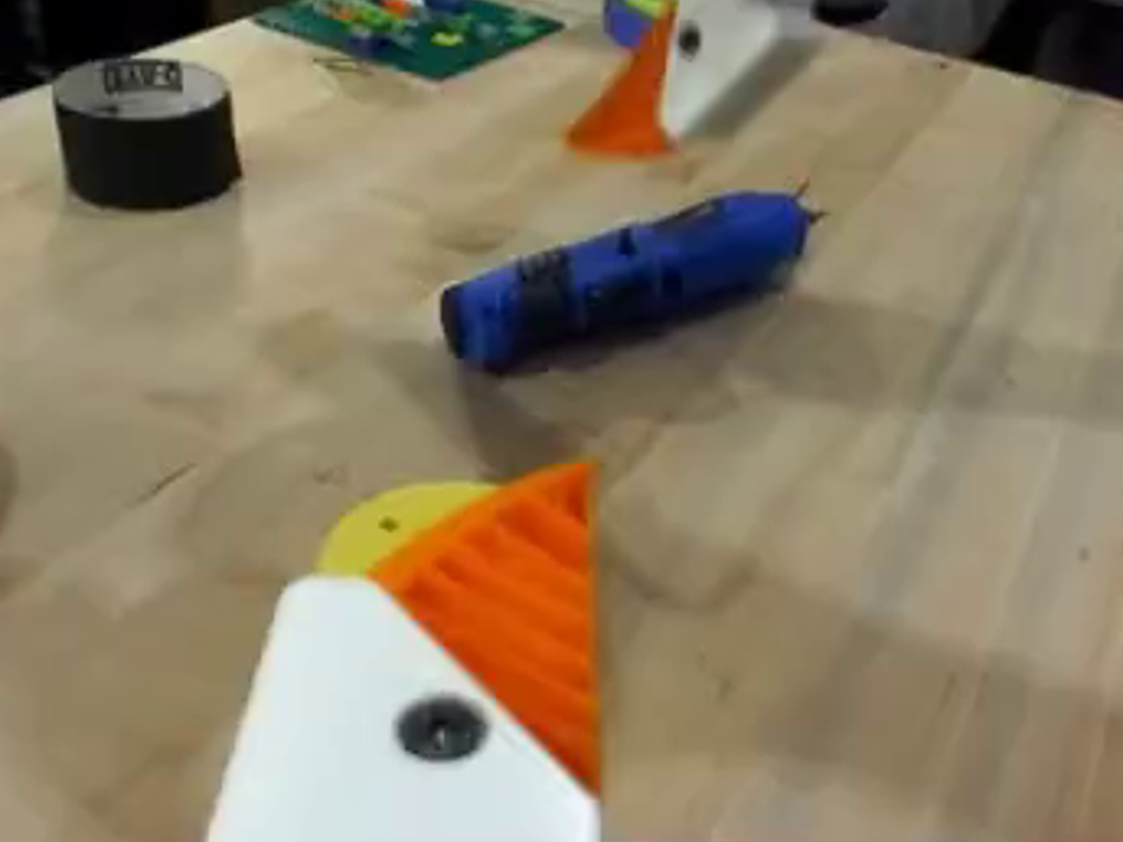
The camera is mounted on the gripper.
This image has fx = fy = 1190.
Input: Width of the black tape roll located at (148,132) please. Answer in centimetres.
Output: 8.4 cm
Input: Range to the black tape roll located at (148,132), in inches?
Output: 22.6 in
